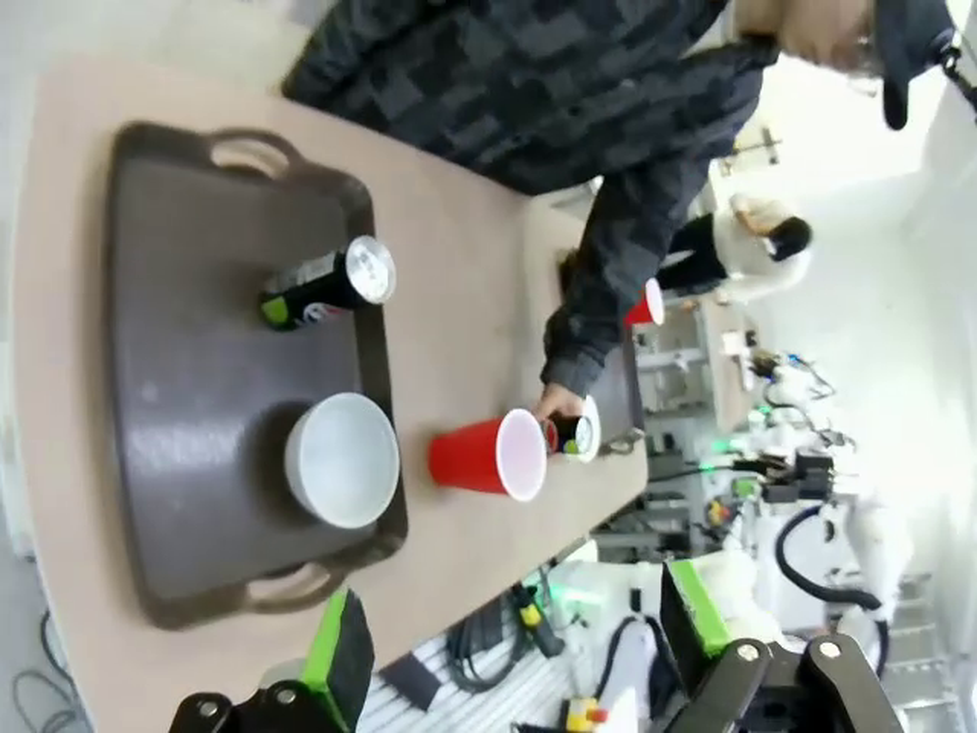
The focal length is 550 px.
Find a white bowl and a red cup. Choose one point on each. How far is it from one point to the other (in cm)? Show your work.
White bowl: at (341, 451), depth ≈ 50.9 cm
Red cup: at (493, 457), depth ≈ 56.4 cm
Gap in the image plane ≈ 14.6 cm
Depth gap = 56.4 - 50.9 = 5.5 cm
Total distance = √(gap in the image plane² + depth gap²) = √(14.6² + 5.5²) = 15.6 cm
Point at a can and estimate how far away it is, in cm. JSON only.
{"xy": [341, 281], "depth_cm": 40.9}
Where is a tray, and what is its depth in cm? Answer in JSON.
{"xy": [211, 388], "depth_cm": 42.3}
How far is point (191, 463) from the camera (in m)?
0.399
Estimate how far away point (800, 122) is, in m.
3.964
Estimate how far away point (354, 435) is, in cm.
51.4
